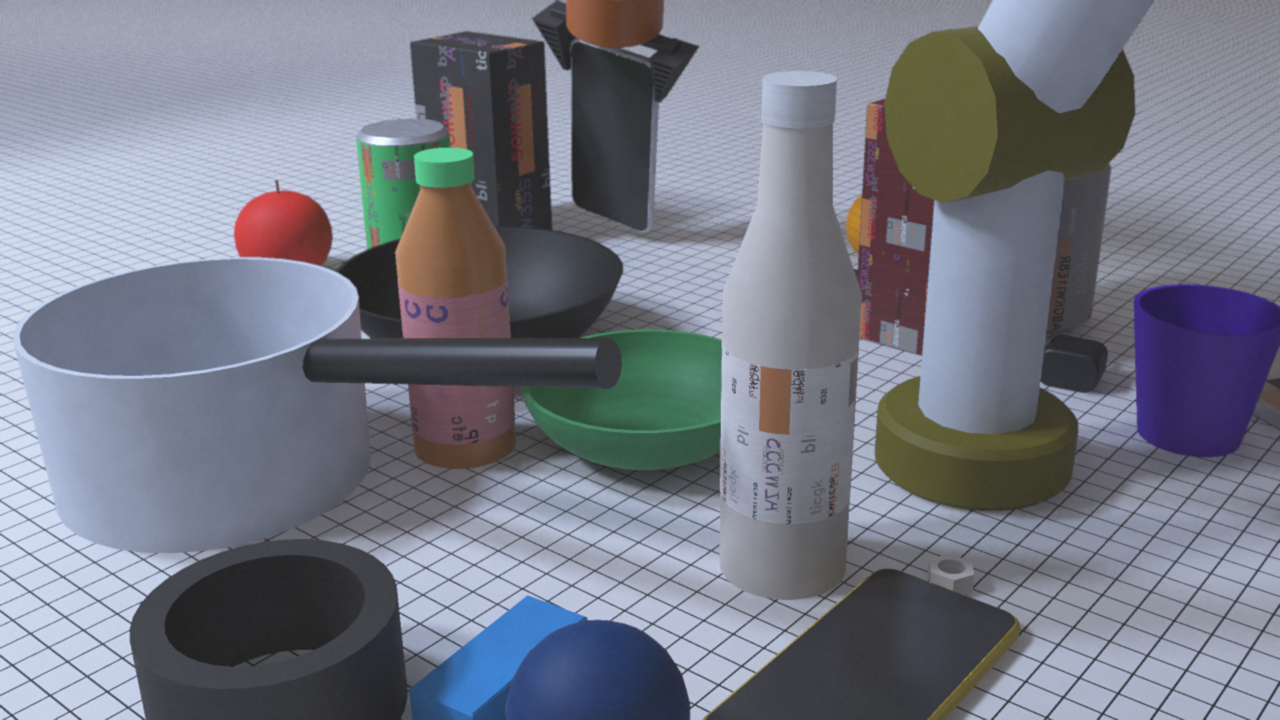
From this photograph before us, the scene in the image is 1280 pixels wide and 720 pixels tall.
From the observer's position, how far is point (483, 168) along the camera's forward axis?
1.023 meters

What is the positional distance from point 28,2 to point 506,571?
7.234 ft

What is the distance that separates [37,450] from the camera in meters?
0.739

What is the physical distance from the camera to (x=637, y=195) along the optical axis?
1.037 meters

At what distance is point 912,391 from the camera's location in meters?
0.713

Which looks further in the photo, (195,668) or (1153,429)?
(1153,429)

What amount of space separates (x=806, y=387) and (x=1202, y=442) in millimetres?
286

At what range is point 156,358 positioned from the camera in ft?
2.473

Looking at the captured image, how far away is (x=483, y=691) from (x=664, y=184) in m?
0.782

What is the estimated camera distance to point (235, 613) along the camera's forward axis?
54.5 cm

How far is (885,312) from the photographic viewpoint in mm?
853

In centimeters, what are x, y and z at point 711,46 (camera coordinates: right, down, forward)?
(10.4, -45.5, 188.5)

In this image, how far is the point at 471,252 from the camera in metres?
0.669

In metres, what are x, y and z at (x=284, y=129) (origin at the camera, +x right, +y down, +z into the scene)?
(-0.396, -0.257, 1.447)

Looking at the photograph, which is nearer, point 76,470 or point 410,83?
point 76,470

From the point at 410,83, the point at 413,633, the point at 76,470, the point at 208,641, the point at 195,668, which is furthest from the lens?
the point at 410,83

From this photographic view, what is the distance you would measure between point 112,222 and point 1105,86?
2.829 ft

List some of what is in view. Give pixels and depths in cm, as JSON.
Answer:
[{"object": "bottle", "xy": [454, 304], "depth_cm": 67.3}, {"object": "block", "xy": [487, 665], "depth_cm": 51.8}]
